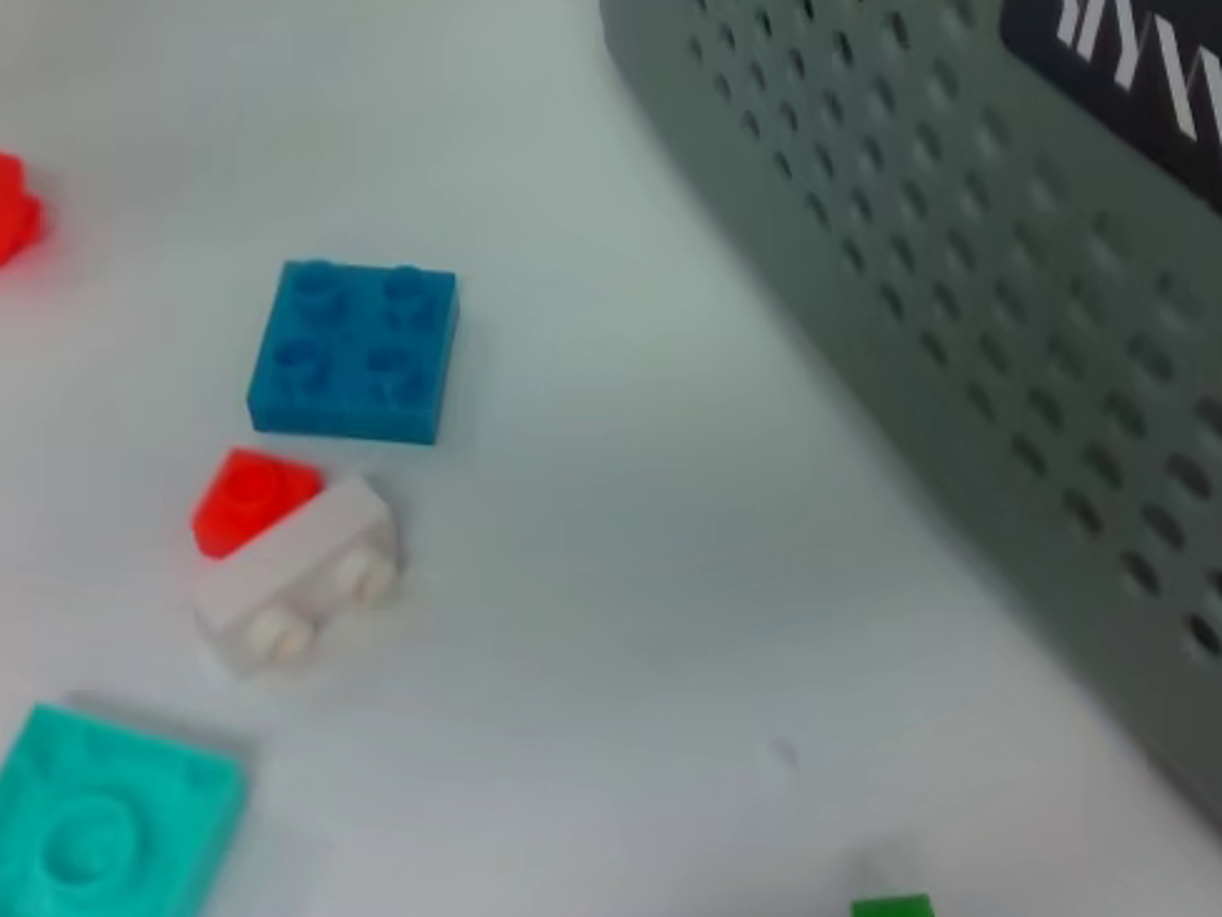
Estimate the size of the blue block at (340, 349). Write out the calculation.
True size ≈ 3.2 cm
Edge pixels: (262, 343), (449, 358)
Size in pixels = √((449 − 262)² + (358 − 343)²) = 188 px
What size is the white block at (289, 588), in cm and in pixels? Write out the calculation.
True size ≈ 3.2 cm
Edge pixels: (212, 643), (392, 517)
Size in pixels = √((392 − 212)² + (643 − 517)²) = 220 px
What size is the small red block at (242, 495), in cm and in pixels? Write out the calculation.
True size ≈ 1.8 cm
Edge pixels: (193, 530), (288, 463)
Size in pixels = √((288 − 193)² + (530 − 463)²) = 116 px
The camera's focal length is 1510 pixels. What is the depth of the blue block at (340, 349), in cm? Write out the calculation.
Distance = focal length × true size / size in pixels = 1510 × 3.2 / 188 = 25.7 cm
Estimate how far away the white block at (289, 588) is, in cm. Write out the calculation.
Distance = focal length × true size / size in pixels = 1510 × 3.2 / 220 = 22.0 cm
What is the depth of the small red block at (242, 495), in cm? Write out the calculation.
Distance = focal length × true size / size in pixels = 1510 × 1.8 / 116 = 23.4 cm
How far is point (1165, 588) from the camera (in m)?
0.179
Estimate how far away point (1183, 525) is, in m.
0.172
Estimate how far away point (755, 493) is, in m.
0.244
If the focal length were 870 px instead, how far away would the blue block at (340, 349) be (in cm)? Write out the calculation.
Distance = focal length × true size / size in pixels = 870 × 3.2 / 188 = 14.8 cm
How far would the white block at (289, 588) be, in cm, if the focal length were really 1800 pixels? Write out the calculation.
Distance = focal length × true size / size in pixels = 1800 × 3.2 / 220 = 26.2 cm
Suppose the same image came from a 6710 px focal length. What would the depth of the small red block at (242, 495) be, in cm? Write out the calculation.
Distance = focal length × true size / size in pixels = 6710 × 1.8 / 116 = 104.1 cm
